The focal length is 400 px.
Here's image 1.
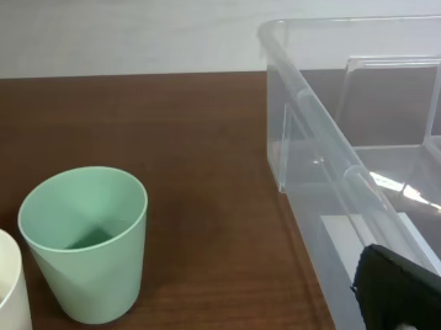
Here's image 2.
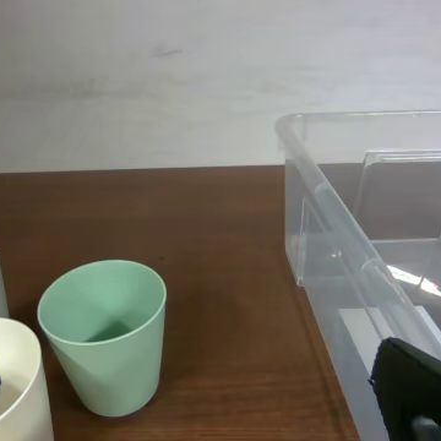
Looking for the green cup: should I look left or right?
left
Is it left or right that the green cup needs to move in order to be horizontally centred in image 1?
right
